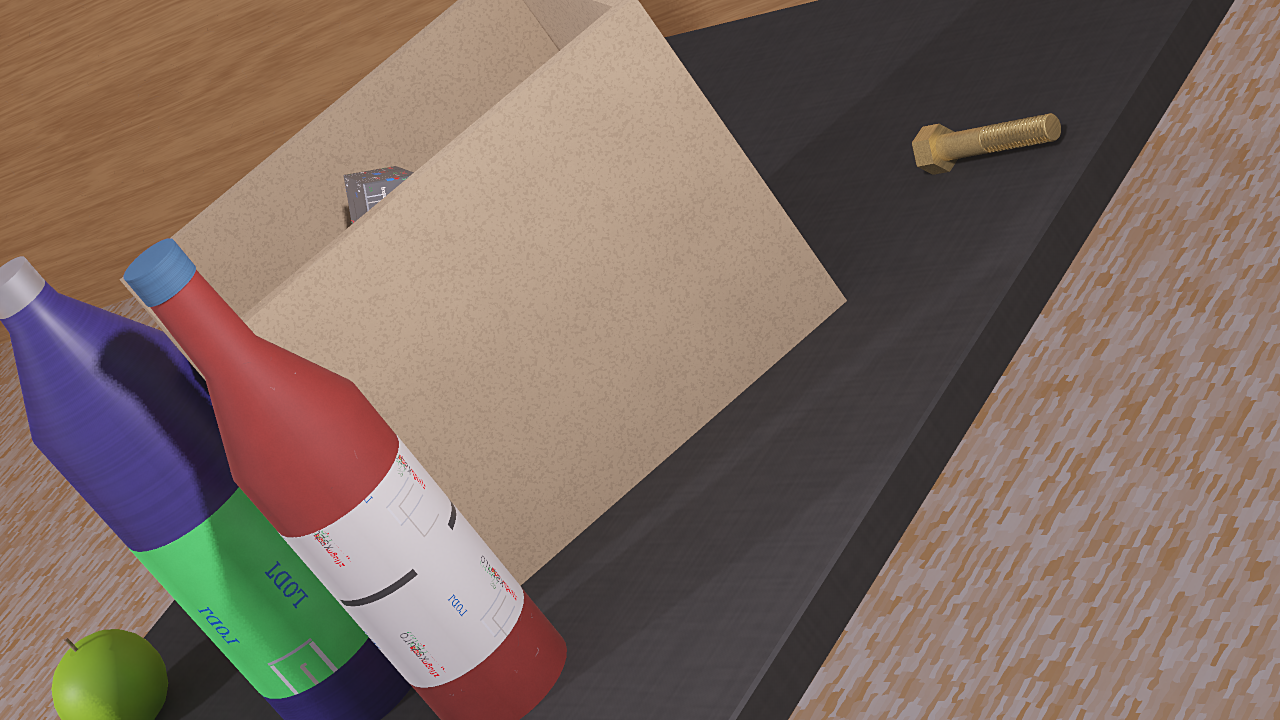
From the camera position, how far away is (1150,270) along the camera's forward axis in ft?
10.213

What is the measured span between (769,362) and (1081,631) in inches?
50.73

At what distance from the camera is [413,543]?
50.51 inches

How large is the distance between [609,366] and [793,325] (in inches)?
4.41

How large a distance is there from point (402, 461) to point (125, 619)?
2.868m

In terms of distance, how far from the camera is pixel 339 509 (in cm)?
126.3

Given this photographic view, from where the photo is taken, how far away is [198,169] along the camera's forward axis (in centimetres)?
490.7

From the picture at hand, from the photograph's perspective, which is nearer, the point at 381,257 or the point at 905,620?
the point at 381,257

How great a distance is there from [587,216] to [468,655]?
0.819 ft

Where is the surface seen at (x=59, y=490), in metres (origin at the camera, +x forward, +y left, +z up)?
(4.640, 1.036, -0.233)

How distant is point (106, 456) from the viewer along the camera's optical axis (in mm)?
1321

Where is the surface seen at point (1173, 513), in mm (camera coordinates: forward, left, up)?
(2724, -559, -161)

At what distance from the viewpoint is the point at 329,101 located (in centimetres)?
466.2

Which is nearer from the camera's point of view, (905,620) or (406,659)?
(406,659)

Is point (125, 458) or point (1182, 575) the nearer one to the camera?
point (125, 458)

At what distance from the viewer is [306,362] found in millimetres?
1272

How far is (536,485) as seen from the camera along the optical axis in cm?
142.5
